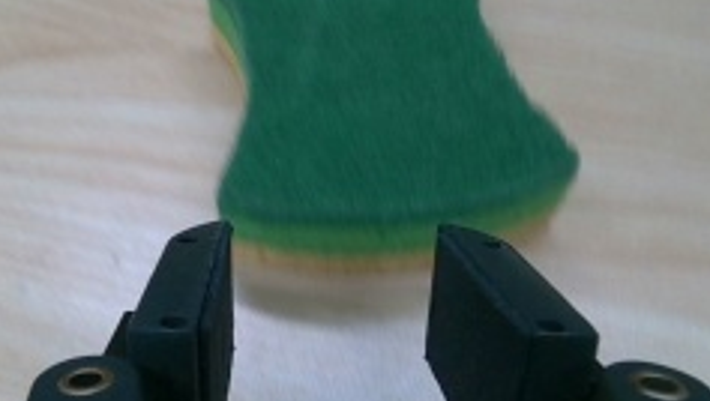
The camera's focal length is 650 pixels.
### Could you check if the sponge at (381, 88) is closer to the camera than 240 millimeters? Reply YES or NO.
YES.

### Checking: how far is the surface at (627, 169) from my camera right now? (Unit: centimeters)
17.7

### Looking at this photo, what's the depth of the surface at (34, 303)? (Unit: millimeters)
141

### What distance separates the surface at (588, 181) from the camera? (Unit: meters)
0.174

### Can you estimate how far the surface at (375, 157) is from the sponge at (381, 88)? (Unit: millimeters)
20

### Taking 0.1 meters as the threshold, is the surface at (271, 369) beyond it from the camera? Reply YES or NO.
YES.

